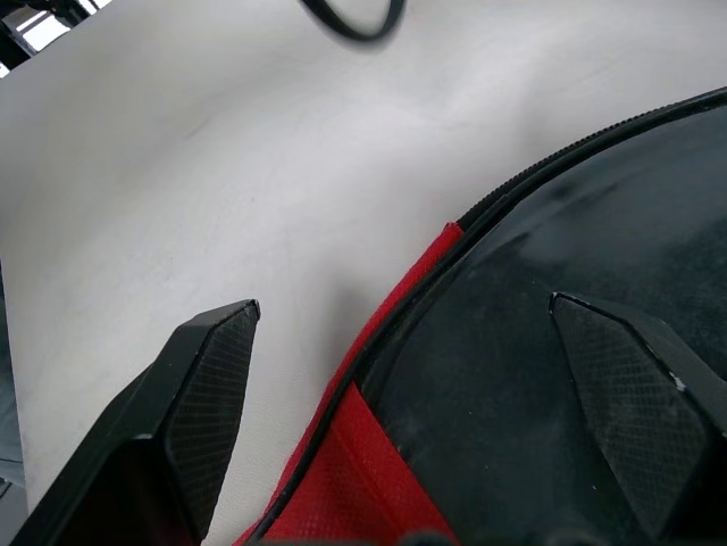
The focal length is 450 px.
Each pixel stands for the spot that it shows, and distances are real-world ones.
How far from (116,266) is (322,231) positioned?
0.306 feet

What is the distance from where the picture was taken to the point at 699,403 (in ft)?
0.198

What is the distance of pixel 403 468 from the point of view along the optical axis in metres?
0.094

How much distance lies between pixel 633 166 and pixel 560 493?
0.089 meters

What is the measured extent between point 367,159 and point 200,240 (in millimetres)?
74

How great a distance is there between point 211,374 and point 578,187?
10.9 centimetres

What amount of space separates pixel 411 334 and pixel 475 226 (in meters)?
0.035

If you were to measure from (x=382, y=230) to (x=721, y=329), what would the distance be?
0.095 meters

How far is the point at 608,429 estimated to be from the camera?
80 millimetres

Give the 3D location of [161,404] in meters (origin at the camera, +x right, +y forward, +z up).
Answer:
(-0.027, 0.061, -0.018)

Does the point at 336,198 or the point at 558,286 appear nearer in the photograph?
the point at 558,286

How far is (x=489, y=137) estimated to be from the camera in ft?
0.536

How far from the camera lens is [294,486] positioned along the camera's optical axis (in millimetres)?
100

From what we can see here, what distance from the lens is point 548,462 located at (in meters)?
0.093

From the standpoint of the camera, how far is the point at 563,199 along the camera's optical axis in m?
0.125

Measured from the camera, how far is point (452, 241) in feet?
0.405

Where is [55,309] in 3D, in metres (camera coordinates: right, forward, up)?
(-0.126, 0.185, -0.015)

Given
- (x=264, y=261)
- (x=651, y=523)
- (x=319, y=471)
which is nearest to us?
(x=651, y=523)

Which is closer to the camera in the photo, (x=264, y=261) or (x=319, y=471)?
(x=319, y=471)

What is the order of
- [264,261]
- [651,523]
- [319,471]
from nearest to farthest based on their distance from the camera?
[651,523]
[319,471]
[264,261]

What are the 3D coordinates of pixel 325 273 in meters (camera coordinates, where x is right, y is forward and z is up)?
(-0.011, 0.150, 0.000)

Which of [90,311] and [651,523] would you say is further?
[90,311]

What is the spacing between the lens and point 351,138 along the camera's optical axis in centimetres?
18.3
